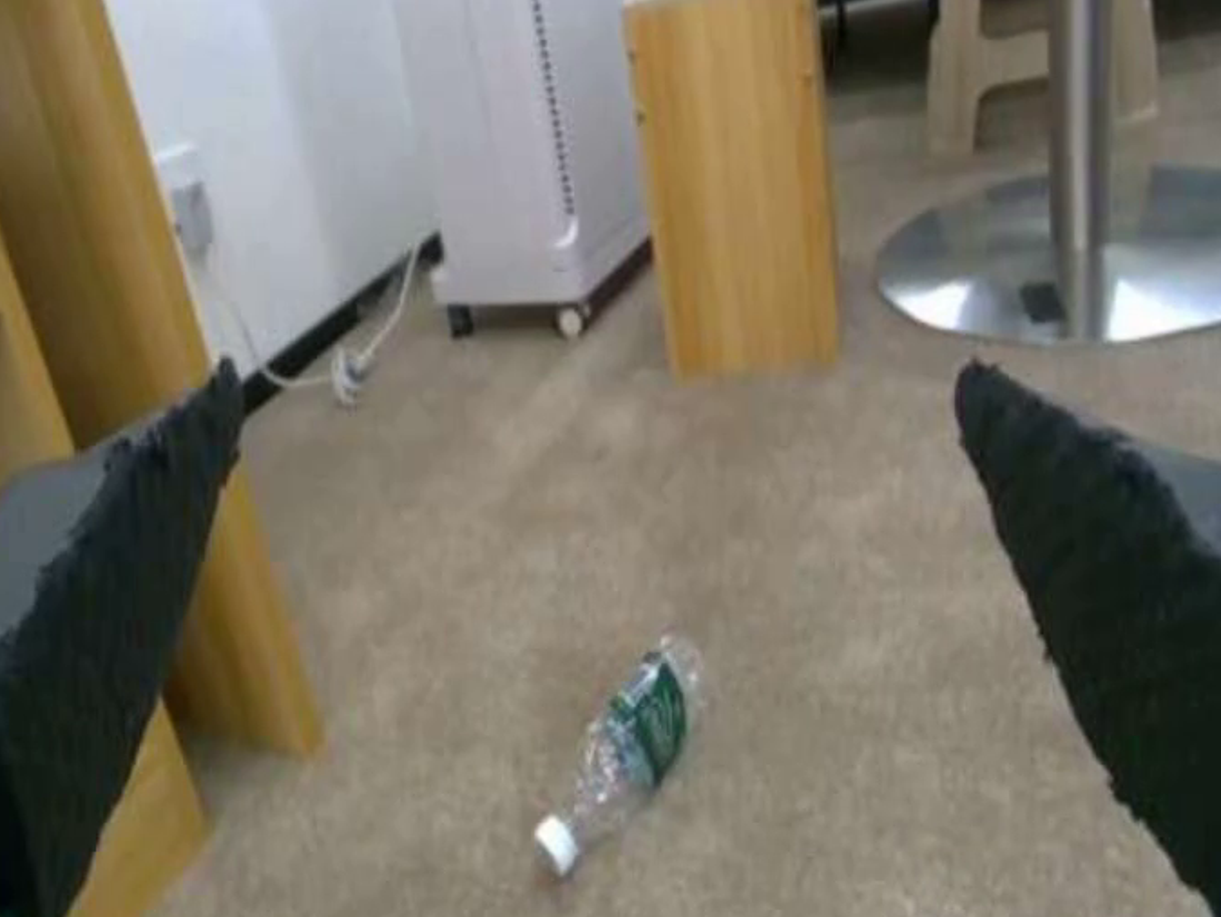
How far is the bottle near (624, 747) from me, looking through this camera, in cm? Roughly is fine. 68 centimeters
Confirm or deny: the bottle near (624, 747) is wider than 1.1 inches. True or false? true
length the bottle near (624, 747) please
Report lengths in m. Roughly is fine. 0.22 meters
